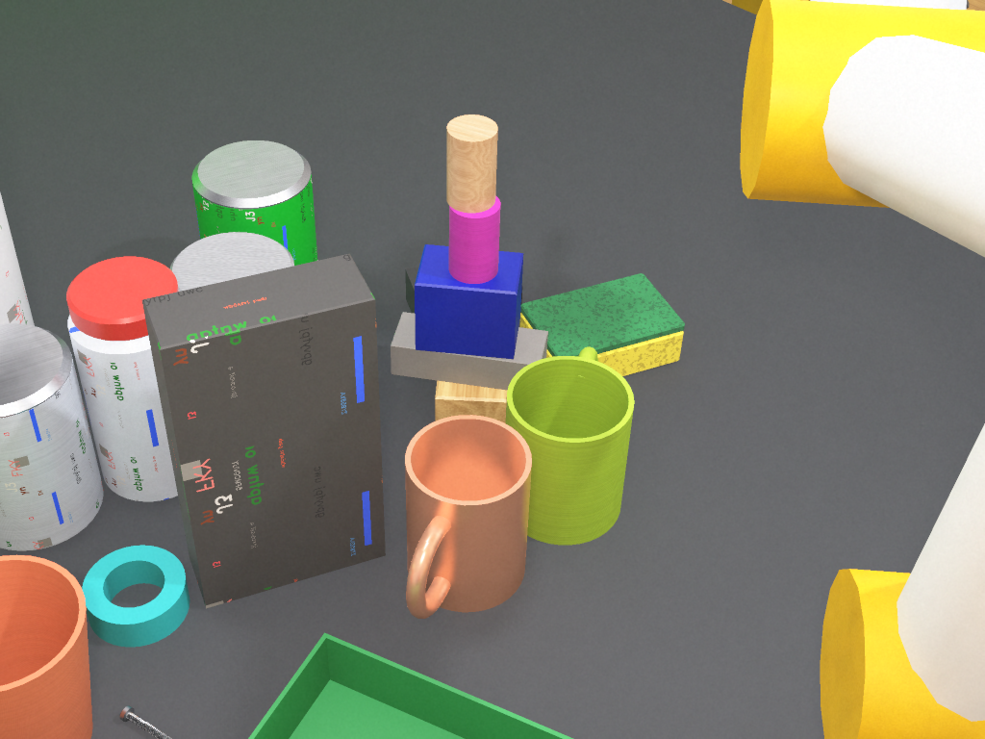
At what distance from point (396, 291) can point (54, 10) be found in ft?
1.698

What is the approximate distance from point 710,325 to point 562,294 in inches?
4.26

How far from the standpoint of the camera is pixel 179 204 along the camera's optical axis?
1.015 metres

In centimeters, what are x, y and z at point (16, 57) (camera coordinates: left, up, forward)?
(40.8, 26.7, 117.1)

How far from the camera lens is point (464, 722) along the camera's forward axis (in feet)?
2.186

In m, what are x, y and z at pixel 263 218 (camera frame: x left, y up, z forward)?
(0.141, 0.092, 0.838)

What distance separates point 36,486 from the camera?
72.7cm

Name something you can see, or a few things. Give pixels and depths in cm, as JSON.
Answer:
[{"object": "mug", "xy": [466, 529], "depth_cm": 69.4}]

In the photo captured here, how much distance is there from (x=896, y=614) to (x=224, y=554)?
0.355 metres

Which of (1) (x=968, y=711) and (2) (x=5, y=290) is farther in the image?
(2) (x=5, y=290)

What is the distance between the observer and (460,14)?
125.0 centimetres

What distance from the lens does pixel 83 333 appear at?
2.345 ft

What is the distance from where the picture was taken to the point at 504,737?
2.160 ft

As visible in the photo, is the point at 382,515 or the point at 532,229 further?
the point at 532,229

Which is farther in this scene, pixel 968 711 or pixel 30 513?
pixel 30 513

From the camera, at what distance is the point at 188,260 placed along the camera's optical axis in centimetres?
80.2

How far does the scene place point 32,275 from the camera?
37.27 inches

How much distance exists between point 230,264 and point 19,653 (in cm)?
25.1
